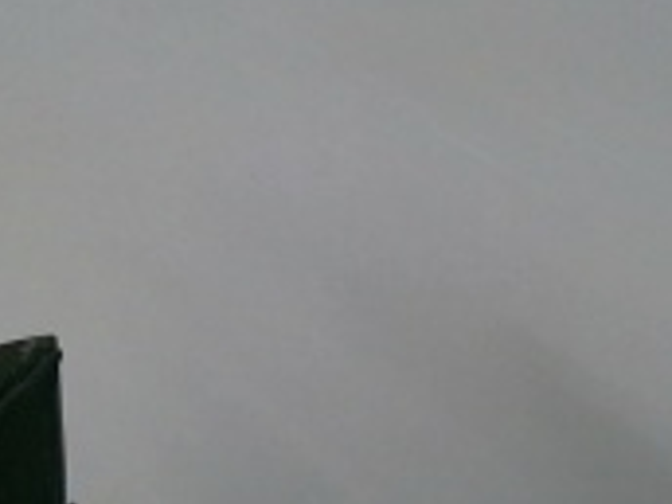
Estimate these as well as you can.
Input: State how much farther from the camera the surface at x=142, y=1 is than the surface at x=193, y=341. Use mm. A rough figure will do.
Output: 91 mm
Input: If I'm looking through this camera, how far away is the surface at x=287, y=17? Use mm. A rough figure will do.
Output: 277 mm
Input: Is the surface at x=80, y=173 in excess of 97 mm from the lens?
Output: Yes
